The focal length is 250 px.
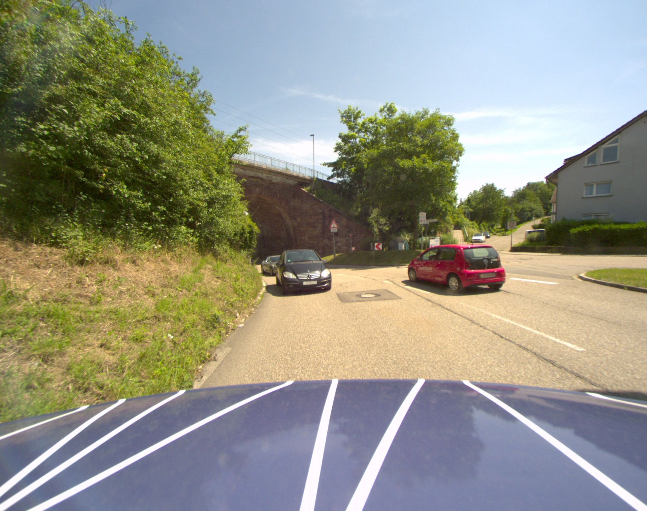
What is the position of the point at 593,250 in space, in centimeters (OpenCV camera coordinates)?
(2104, -39, 1873)

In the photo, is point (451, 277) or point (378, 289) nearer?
point (451, 277)

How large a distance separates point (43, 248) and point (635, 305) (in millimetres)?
11657

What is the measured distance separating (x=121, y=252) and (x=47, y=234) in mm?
1149

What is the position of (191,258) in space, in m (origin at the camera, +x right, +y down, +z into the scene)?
(-4.01, 0.09, 8.02)

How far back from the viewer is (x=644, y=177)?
19.4 metres

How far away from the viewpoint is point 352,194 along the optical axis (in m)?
30.5

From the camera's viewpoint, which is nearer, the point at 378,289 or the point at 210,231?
the point at 210,231

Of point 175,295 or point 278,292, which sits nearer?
point 175,295

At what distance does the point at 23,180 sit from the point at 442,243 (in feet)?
71.2

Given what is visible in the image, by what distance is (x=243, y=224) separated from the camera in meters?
14.3

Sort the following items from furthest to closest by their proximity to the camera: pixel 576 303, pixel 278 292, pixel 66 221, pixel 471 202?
1. pixel 471 202
2. pixel 278 292
3. pixel 576 303
4. pixel 66 221

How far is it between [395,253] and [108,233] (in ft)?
54.6

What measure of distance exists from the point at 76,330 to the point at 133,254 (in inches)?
118

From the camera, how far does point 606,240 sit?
1805 centimetres

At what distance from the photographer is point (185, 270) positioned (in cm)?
692

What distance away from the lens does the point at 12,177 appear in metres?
4.28

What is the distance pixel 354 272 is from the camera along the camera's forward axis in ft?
51.8

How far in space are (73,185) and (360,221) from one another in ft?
76.3

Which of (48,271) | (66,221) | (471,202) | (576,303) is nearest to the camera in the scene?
(48,271)

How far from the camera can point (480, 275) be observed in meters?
6.51

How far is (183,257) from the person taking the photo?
720 cm

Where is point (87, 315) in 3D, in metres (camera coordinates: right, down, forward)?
(-3.05, 0.77, 3.48)
